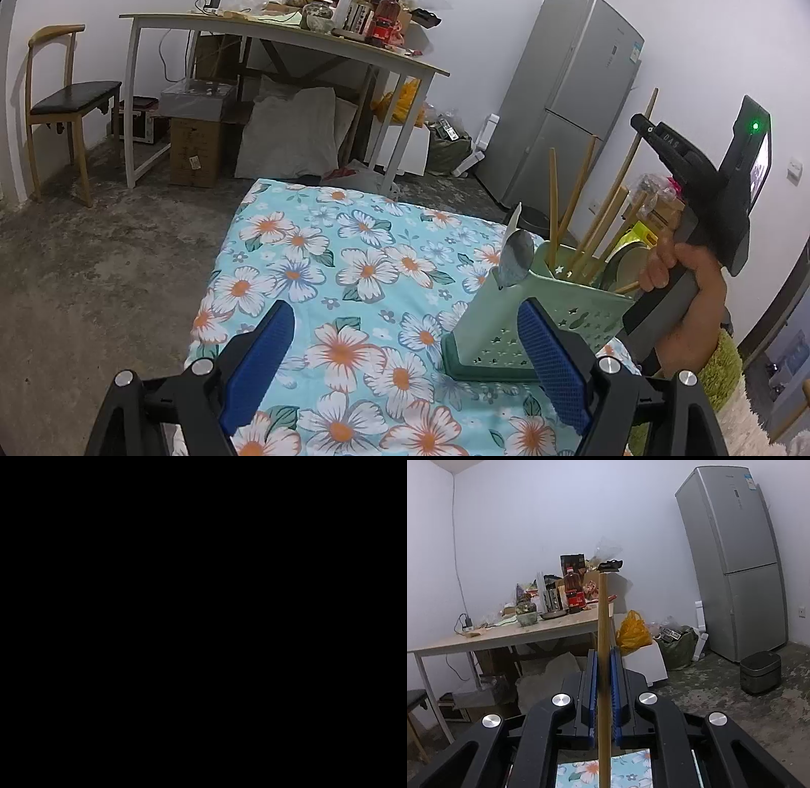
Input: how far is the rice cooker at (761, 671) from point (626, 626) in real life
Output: 1.15 m
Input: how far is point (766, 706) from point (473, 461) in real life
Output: 3.73 m
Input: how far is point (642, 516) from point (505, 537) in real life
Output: 1.44 m
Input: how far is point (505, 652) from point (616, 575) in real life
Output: 1.29 m
